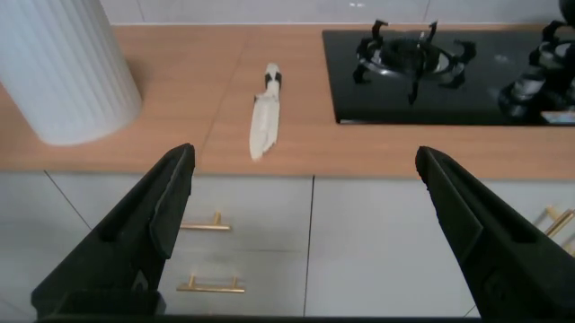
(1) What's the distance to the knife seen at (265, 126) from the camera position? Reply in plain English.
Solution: From the viewpoint of this photo, the knife seen at (265, 126) is 42.5 centimetres away.
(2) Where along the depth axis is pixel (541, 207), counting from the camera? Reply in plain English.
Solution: Measured from the camera, pixel (541, 207) is 44.8 centimetres away.
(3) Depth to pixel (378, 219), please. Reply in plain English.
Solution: Pixel (378, 219) has a depth from the camera of 50.3 centimetres.
